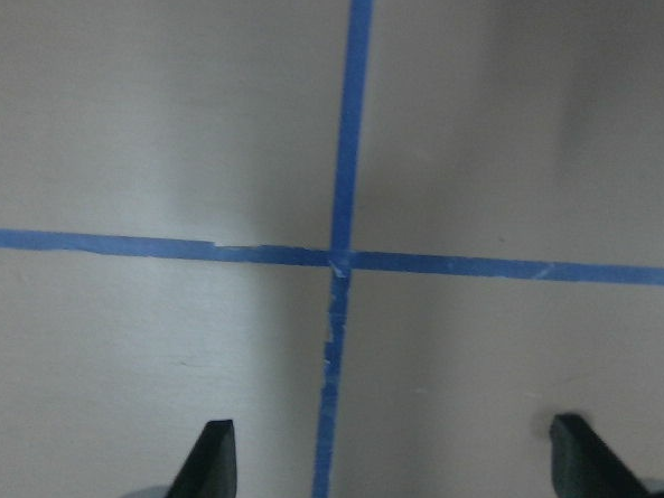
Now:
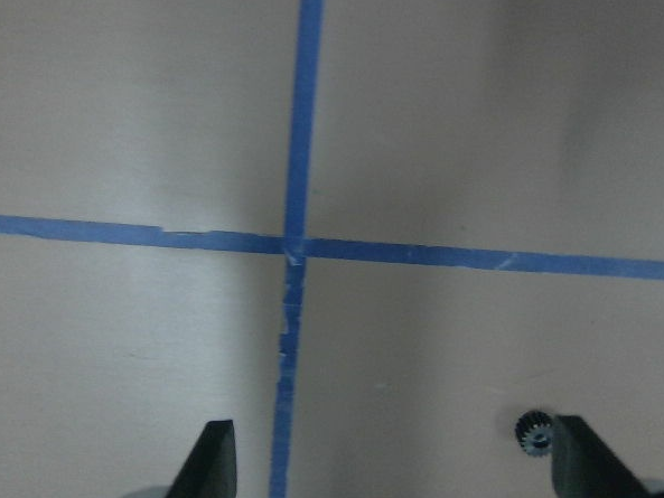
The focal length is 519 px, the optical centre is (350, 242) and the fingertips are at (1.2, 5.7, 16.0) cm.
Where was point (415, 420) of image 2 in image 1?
[454, 423]
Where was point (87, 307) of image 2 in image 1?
[141, 318]
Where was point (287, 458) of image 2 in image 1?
[329, 460]
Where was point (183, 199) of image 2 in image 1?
[234, 216]
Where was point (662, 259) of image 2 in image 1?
out of view
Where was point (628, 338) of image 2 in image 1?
[661, 344]
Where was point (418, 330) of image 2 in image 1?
[457, 338]
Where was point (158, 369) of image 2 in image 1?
[208, 377]
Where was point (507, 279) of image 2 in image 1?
[543, 288]
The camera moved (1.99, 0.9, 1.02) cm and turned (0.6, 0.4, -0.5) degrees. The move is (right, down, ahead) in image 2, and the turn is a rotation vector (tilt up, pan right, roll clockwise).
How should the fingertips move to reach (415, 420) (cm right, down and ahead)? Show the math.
Same point in image 1: (454, 423)
Lens distortion: small
Without the rotation = (454, 423) rotated by (-0.6, -0.4, 0.5) degrees = (449, 430)
Parallax in x = 449 - 415 = 34 px
Pixels from centre = 449 - 350 = 99 px
Depth = (focal length × move right - pixels from centre × move ahead) / parallax = (519 × 1.99 - 99 × 1.02) / 34 = (1032.81 - 100.98) / 34 = 931.83 / 34 = 27.4 cm
Right of the camera = (x - centre x) × depth / focal length = (415 - 350) × 27.4 / 519 = 3.4 cm
Down from the camera = (y - centre y) × depth / focal length = (420 - 242) × 27.4 / 519 = 9.4 cm
From the fingertips = (right, down, depth) - fingertips = (3.4, 9.4, 27.4) - (1.2, 5.7, 16.0) = (2.2, 3.7, 11.4) cm
Would closing now pinch that exact spot? no
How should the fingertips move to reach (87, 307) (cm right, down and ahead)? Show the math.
Same point in image 1: (141, 318)
Lens distortion: small
Without the rotation = (141, 318) rotated by (-0.6, -0.4, 0.5) degrees = (136, 322)
Parallax in x = 136 - 87 = 49 px
Pixels from centre = 136 - 350 = -214 px
Depth = (focal length × move right - pixels from centre × move ahead) / parallax = (519 × 1.99 - (-214) × 1.02) / 49 = (1032.81 - (-218.28)) / 49 = 1251.09 / 49 = 25.5 cm
Right of the camera = (x - centre x) × depth / focal length = (87 - 350) × 25.5 / 519 = -12.9 cm
Down from the camera = (y - centre y) × depth / focal length = (307 - 242) × 25.5 / 519 = 3.2 cm
From the fingertips = (right, down, depth) - fingertips = (-12.9, 3.2, 25.5) - (1.2, 5.7, 16.0) = (-14.1, -2.5, 9.5) cm
Would closing now pinch that exact spot? no
